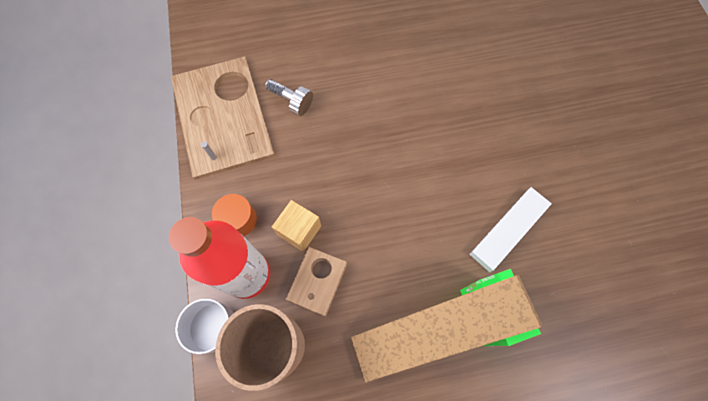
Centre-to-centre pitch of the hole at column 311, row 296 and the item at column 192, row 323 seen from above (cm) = 12.0 centimeters
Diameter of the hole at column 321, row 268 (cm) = 2.5 centimeters
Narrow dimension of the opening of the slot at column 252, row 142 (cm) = 1.3 centimeters
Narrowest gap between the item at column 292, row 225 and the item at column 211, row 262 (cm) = 3.1 centimeters
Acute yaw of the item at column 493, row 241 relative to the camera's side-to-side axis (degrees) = 45 degrees
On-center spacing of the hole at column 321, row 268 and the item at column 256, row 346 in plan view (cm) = 10.2 centimeters
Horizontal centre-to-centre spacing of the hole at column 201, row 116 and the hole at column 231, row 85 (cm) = 6.1 centimeters
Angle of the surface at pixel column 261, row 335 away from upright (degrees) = 90 degrees
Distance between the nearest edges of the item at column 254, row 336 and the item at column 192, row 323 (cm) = 1.3 centimeters
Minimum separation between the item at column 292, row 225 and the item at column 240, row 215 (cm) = 3.2 centimeters
